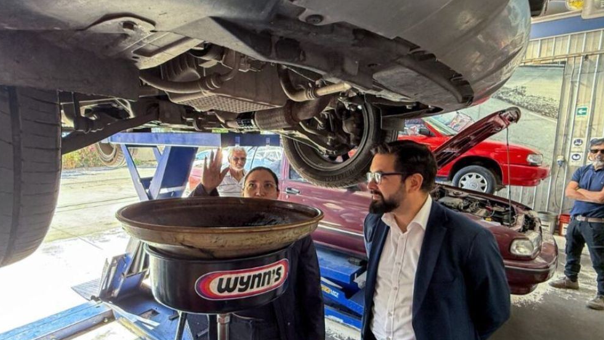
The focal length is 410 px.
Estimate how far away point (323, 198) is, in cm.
362.5
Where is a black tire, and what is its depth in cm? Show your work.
Position in the image: (345, 167)
Opposite edges: (298, 172), (398, 132)
Size in pixels = sqrt((398 - 298)**2 + (172 - 132)**2) = 108 px
Actual size ~ 67.9 cm
Depth = focal length * actual size / size in pixels = 410 * 67.9 / 108 = 257.8 cm
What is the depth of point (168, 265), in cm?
101.4
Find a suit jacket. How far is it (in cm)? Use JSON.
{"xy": [295, 297], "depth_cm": 177.2}
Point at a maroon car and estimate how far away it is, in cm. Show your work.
Position in the image: (479, 206)
Opposite edges: (282, 190), (553, 238)
Size in pixels = sqrt((553 - 282)**2 + (238 - 190)**2) = 275 px
Actual size ~ 231.0 cm
Depth = focal length * actual size / size in pixels = 410 * 231.0 / 275 = 344.4 cm
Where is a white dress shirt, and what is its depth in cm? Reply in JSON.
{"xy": [399, 285], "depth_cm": 162.2}
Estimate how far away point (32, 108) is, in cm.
113.6
